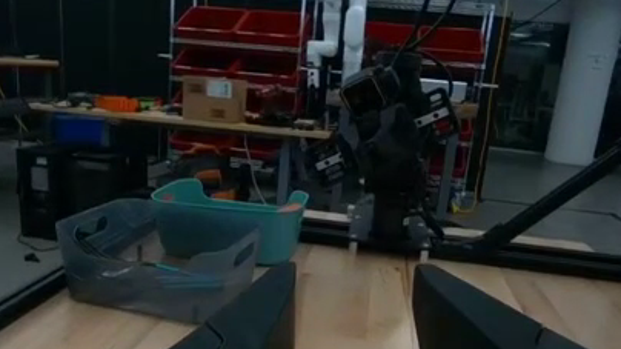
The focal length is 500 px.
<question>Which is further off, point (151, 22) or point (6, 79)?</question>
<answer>Point (151, 22) lies farther out.</answer>
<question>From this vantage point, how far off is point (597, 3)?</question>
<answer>Depth: 16.4 feet.</answer>
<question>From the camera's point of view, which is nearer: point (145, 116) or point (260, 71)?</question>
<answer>Point (145, 116), I think.</answer>
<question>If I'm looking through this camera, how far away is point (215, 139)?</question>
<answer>About 10.8 feet from the camera.</answer>
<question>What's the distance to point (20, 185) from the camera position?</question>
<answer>9.6 feet.</answer>
